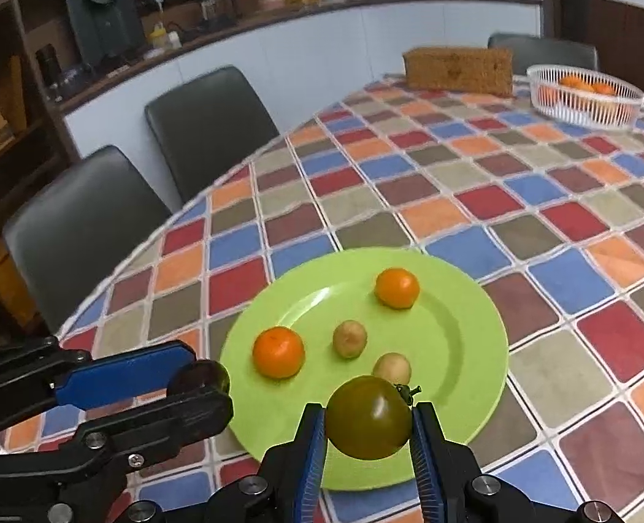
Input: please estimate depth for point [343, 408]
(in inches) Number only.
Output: 4.3
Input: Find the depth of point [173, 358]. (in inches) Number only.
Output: 5.6
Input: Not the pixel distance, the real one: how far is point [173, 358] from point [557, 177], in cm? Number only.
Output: 49.5
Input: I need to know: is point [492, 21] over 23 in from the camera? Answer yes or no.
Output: Yes.
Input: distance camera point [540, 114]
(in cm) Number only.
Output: 61.9
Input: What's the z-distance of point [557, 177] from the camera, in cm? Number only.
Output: 42.9
